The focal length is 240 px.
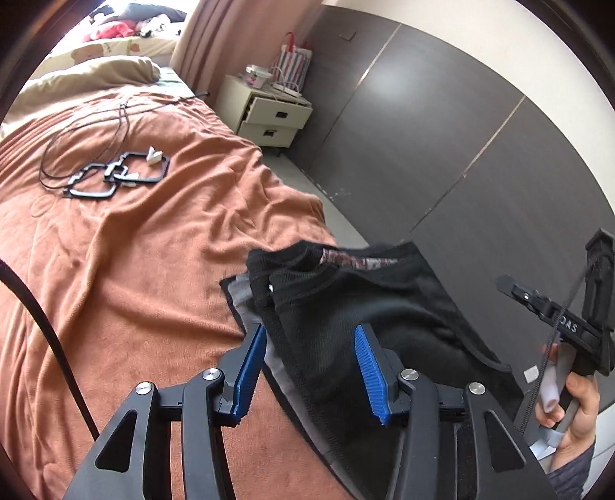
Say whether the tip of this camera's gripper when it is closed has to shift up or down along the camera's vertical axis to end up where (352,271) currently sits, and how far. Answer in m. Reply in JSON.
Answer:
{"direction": "up", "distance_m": 0.031}

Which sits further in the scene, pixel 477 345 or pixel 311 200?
pixel 311 200

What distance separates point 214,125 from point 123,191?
0.328 m

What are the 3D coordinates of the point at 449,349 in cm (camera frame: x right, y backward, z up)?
(16.8, -23.5, -9.7)

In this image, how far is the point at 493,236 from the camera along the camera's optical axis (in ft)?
2.622

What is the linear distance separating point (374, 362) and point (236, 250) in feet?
0.825

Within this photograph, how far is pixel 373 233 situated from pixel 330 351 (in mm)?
1120

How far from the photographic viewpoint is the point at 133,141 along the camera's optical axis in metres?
0.305

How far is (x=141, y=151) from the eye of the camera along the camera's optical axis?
12.39 inches

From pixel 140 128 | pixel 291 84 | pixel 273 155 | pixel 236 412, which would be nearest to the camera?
pixel 236 412

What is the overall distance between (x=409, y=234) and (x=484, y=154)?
549 mm

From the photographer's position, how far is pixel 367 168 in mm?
1128

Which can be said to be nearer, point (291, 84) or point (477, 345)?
point (477, 345)

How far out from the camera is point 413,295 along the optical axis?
27.9cm

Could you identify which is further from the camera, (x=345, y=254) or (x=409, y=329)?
(x=345, y=254)

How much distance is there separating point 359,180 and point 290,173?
0.441 metres

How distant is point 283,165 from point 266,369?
1.398m

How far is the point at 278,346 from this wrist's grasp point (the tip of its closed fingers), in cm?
6.8

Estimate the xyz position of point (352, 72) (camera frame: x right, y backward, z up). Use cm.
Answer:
(23.7, -95.2, 106.0)

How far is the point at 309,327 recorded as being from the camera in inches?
7.50

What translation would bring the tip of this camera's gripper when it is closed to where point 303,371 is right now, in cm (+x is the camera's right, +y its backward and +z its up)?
(-0.4, -4.1, -4.6)

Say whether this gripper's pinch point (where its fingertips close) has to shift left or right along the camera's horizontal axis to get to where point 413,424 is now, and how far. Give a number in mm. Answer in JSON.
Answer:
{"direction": "right", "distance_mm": 30}

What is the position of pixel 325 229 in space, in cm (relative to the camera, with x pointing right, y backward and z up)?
(3.0, -42.6, 6.9)

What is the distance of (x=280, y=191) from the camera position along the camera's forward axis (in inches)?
15.95

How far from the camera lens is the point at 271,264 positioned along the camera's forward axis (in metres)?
0.217

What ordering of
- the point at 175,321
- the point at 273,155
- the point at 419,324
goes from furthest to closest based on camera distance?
the point at 273,155 > the point at 419,324 > the point at 175,321

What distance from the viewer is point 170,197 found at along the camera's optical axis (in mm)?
296
